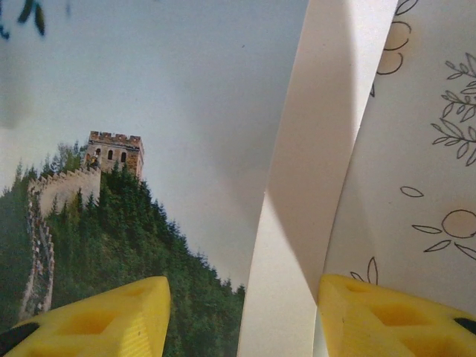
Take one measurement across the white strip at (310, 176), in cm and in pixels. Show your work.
Physical size: about 2.5 cm
Edge pixels: (271, 167), (342, 184)
Apparent size = sqrt((342 - 271)^2 + (184 - 167)^2) = 73 px
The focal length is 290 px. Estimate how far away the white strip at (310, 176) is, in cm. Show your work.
Depth = focal length * physical size / apparent size = 290 * 2.5 / 73 = 9.9 cm
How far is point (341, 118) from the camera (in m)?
0.095
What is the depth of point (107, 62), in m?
0.150
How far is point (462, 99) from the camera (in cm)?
8.0
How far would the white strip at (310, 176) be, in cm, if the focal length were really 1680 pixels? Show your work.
Depth = focal length * physical size / apparent size = 1680 * 2.5 / 73 = 57.5 cm
